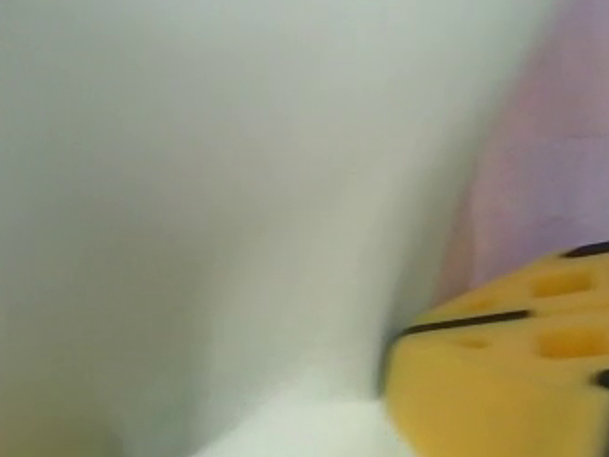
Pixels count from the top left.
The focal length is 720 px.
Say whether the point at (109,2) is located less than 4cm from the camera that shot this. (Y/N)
N
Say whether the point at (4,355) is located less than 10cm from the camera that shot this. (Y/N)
Y
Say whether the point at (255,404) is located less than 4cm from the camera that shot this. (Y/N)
N
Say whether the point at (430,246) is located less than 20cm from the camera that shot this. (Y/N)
Y
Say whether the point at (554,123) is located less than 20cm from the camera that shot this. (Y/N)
Y
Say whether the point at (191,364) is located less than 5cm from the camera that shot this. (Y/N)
N
